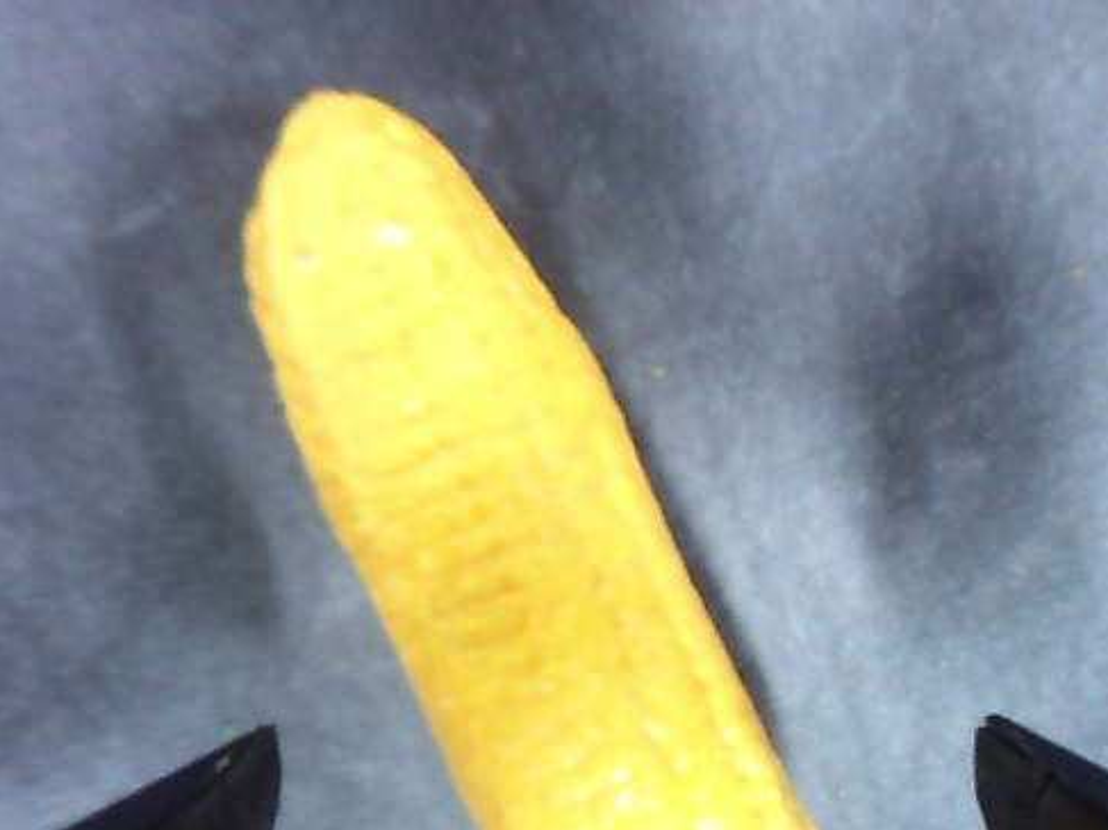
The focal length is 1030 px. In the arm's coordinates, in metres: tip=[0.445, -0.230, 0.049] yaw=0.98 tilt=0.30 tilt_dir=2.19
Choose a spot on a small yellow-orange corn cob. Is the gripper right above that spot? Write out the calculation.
Small yellow-orange corn cob: at (547, 615)
Where the gripper would land: (610, 702)
Gap right in the image ~ -0.011 m
Gap up in the image ~ 0.019 m
Image right, in the arm's axes = (cos(yaw), sin(yaw)) = (cos(0.98), sin(0.98)) = (0.557, 0.830)
Image up, in the arm's axes = (-sin(yaw), cos(yaw)) = (-0.830, 0.557)
Move = gap right * image right + gap up * image up = -0.011 * (0.557, 0.830) + 0.019 * (-0.830, 0.557) = (-0.022, 0.001) m
Target = tip + move = (0.445, -0.230) + (-0.022, 0.001) = (0.423, -0.229) m
Length of the move = sqrt((-0.022)**2 + 0.001**2) = 0.022 m
Lined up (within 0.02 m)? 0.022 >= 0.02, so no
